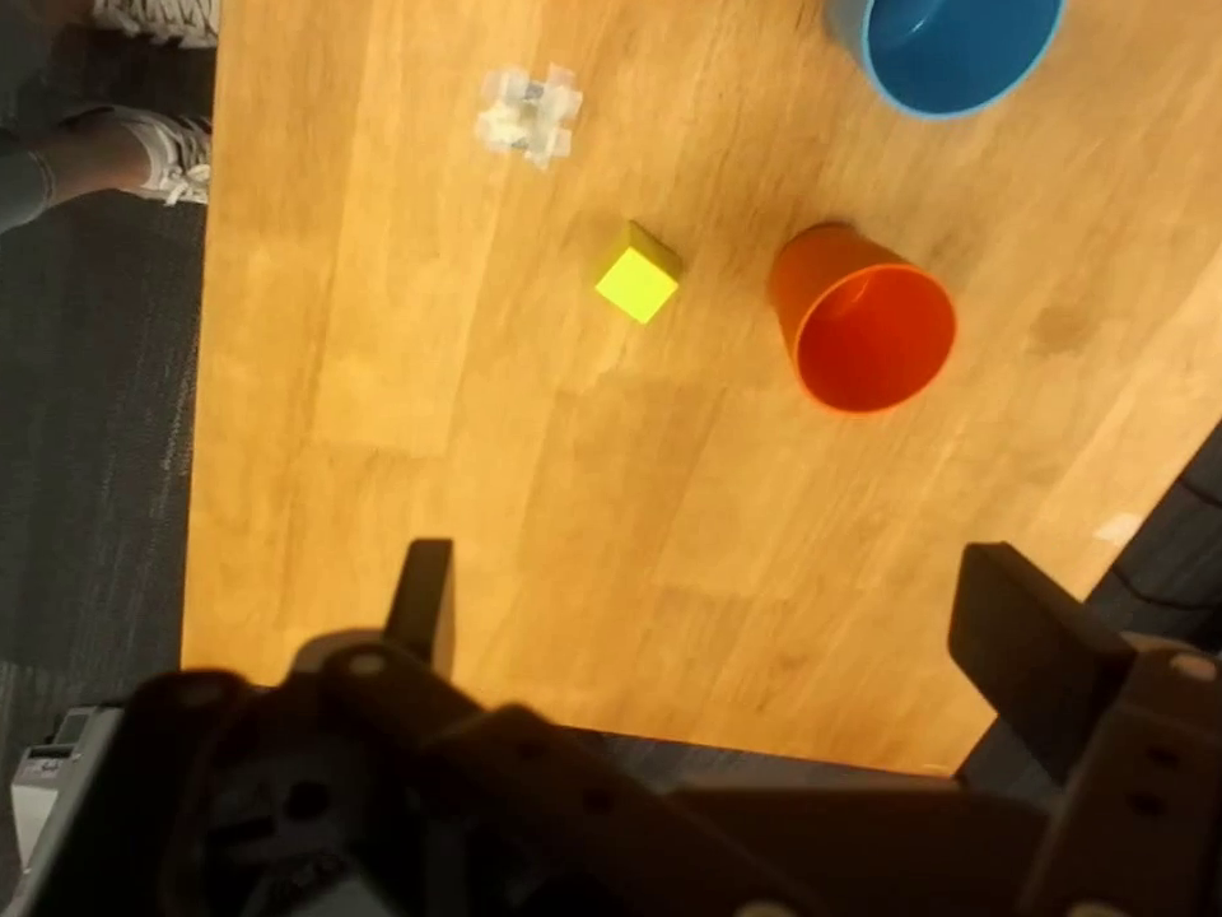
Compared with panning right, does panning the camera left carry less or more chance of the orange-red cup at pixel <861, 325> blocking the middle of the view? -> less
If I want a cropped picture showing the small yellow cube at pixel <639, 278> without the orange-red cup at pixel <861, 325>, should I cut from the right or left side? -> right
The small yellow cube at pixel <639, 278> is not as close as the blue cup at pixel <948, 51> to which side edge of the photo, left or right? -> right
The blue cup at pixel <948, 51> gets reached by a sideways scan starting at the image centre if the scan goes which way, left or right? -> right
